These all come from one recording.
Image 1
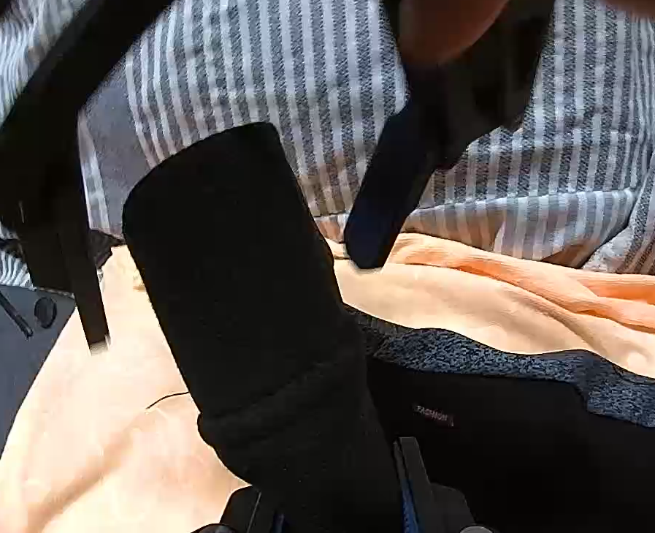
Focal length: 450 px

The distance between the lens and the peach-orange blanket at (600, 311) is 26.2 centimetres.
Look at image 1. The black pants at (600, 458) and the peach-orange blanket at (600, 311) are 11.1 centimetres apart.
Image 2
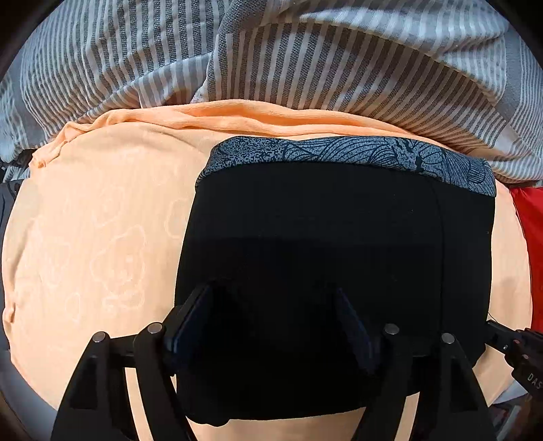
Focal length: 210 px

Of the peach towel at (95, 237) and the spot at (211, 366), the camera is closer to the spot at (211, 366).
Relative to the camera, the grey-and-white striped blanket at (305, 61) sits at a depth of 15.2 centimetres.
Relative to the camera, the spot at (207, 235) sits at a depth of 12.6 centimetres.
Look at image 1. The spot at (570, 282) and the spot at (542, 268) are 2.2 centimetres apart.
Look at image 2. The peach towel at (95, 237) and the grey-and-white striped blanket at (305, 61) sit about 27.5 centimetres from each other.
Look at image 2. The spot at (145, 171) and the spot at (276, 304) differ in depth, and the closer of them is the spot at (276, 304).
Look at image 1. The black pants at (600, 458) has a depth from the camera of 18.5 centimetres.
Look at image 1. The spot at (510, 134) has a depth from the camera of 24.3 centimetres.
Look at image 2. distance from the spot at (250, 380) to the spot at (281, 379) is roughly 1.7 centimetres
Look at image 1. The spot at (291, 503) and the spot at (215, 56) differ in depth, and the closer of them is the spot at (291, 503).
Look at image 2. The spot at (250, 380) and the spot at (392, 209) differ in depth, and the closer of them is the spot at (250, 380).
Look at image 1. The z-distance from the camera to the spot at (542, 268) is 27.0 centimetres.
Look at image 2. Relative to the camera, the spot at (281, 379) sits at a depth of 9.4 centimetres.
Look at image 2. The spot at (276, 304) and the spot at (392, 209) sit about 9.1 centimetres from each other.
